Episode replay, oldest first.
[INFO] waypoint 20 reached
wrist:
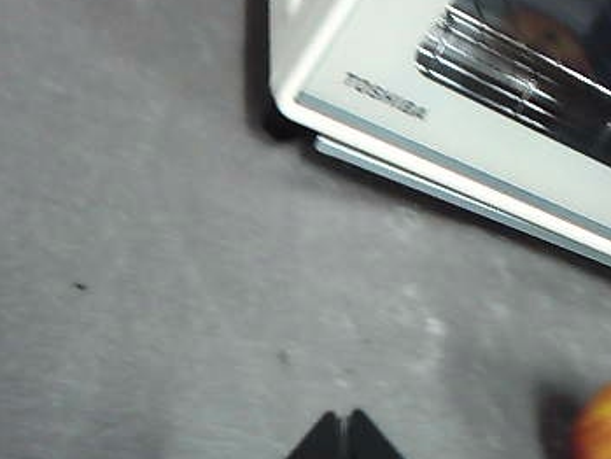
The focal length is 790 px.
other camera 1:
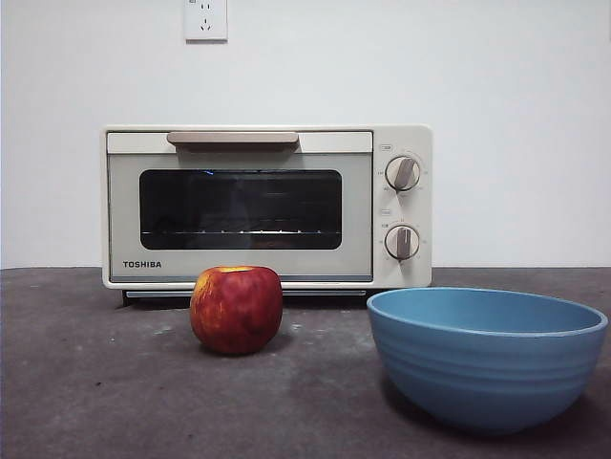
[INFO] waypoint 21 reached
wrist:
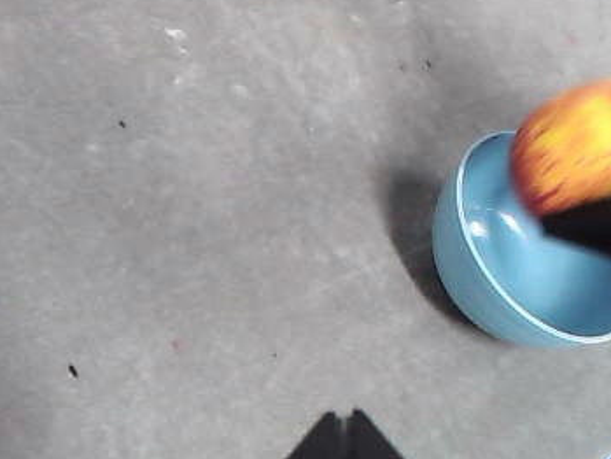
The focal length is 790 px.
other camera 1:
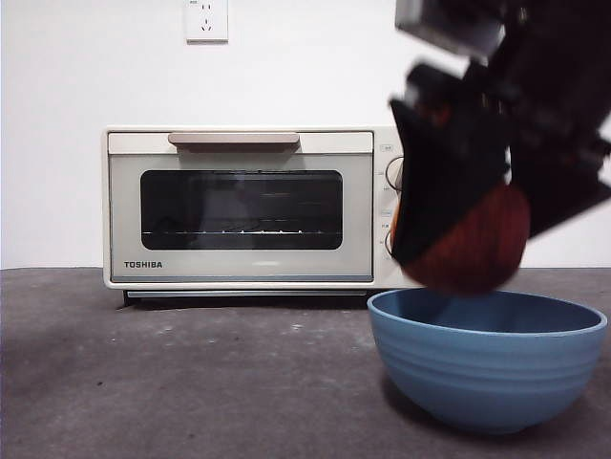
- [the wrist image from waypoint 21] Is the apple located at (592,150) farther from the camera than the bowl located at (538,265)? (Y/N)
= N
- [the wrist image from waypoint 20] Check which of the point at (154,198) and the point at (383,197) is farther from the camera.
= point at (383,197)
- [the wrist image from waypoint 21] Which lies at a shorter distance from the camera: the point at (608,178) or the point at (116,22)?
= point at (608,178)
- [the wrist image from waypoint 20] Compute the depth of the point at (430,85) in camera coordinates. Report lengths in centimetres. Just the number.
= 34.4
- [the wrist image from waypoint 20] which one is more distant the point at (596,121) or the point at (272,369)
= point at (596,121)
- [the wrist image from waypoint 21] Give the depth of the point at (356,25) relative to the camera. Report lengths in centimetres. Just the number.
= 50.0
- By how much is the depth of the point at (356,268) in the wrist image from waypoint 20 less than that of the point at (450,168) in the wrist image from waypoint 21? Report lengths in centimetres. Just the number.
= 13.3
